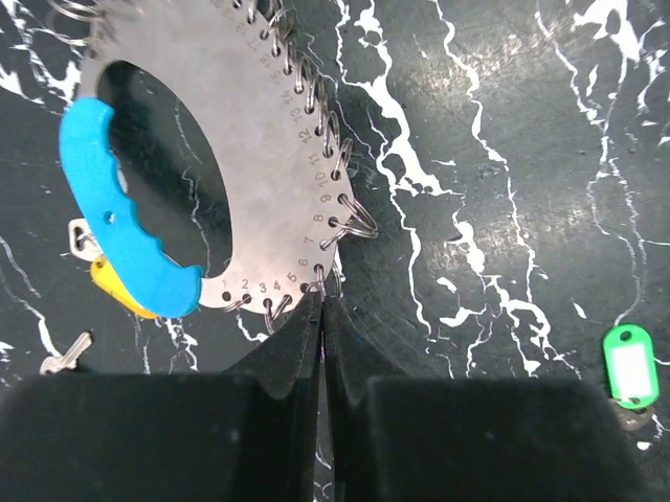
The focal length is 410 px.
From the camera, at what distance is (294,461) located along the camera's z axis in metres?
0.060

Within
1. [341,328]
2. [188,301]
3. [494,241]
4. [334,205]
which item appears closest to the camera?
[341,328]

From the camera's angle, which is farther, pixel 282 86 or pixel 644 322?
pixel 644 322

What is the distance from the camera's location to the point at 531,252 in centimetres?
20.5

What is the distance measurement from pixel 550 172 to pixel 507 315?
0.250ft

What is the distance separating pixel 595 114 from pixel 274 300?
164mm

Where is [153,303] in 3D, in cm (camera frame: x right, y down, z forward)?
(-8.4, 2.4, 19.7)

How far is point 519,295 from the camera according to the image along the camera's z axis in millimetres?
213

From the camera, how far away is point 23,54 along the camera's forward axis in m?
0.208

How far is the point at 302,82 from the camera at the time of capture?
16.5 cm

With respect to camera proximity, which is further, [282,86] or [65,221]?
[65,221]

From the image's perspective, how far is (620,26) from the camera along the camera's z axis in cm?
17.0

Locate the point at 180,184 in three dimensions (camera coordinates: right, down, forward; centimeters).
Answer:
(-7.8, -3.7, 21.9)

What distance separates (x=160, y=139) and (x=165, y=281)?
7.6cm

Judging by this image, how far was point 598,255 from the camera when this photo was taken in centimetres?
20.1

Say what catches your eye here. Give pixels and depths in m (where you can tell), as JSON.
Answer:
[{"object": "bright blue band", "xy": [116, 224]}, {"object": "bare silver key", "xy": [63, 355], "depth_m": 0.268}, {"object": "yellow key", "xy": [114, 290], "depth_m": 0.238}, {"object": "keyring", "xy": [268, 126]}]

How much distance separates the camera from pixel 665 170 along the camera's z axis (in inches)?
7.27

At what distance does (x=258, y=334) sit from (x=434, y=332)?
102 mm
